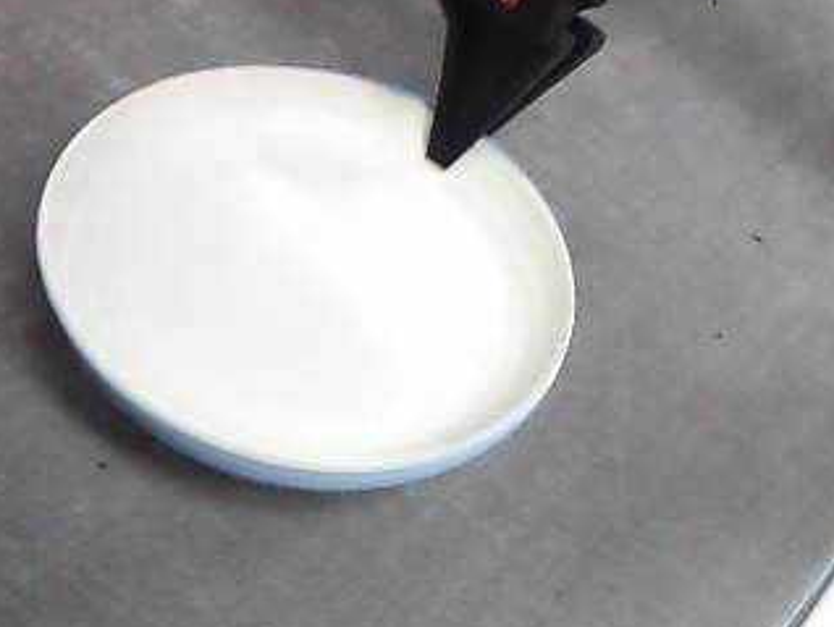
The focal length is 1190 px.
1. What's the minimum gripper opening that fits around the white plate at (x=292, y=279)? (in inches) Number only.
9
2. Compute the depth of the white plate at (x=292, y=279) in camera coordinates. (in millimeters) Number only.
523
